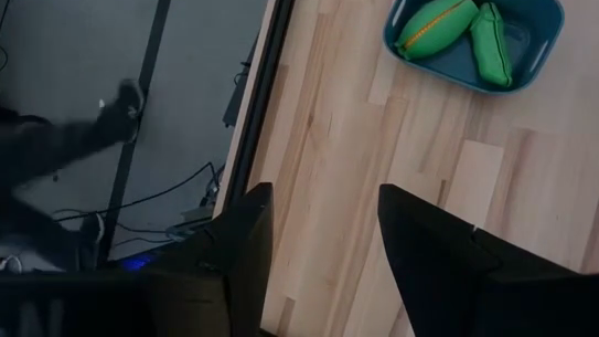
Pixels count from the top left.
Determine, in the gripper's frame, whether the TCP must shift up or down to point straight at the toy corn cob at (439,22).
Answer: Shift up.
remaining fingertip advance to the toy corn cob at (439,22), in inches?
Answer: About 12.2 in.
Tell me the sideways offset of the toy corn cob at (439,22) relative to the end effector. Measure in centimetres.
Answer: Just about 14.6 cm right.
